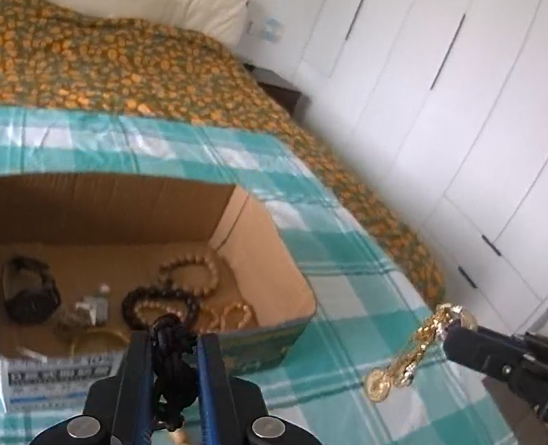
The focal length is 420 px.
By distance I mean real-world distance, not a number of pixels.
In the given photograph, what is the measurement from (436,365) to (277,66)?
2785mm

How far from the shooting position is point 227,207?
51.2 centimetres

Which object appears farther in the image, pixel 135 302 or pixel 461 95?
pixel 461 95

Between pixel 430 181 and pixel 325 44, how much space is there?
50.68 inches

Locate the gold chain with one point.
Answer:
(415, 353)

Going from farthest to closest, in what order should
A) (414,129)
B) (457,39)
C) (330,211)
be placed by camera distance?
(414,129) → (457,39) → (330,211)

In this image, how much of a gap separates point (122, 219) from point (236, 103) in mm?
1639

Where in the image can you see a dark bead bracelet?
(162, 309)

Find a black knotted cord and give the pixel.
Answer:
[172,367]

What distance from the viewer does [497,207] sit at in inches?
74.60

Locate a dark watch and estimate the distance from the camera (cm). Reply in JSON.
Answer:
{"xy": [31, 295], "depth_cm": 31.0}

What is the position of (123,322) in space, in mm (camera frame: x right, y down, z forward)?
(-142, 96, 379)

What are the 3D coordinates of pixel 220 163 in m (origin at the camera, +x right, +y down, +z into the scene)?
(-0.093, -0.104, 0.741)

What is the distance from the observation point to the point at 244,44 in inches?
107.84

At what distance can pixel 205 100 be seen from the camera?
1.85 metres

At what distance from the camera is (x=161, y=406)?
109mm

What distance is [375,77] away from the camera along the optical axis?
2498mm

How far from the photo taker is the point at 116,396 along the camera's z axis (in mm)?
87

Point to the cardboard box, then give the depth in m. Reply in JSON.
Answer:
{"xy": [285, 257], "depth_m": 0.440}

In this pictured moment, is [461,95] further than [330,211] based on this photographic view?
Yes

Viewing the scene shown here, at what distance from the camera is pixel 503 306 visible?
184.0 centimetres

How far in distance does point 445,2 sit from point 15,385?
2557 mm
